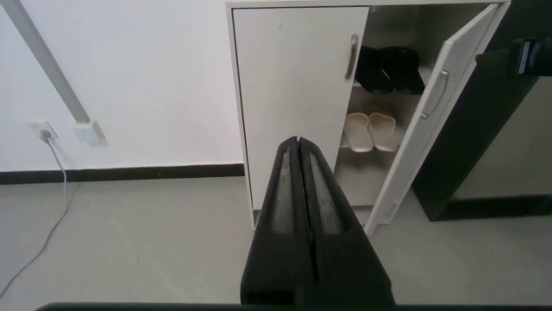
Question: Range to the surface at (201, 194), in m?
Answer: Maybe 1.281 m.

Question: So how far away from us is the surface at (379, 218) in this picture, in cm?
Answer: Maybe 107.1 cm.

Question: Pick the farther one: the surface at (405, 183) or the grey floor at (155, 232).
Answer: Farther: the grey floor at (155, 232)

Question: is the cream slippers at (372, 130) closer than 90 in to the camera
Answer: yes

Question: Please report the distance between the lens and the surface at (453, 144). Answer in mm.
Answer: Roughly 1021 mm.

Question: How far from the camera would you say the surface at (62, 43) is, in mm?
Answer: Roughly 888 mm.

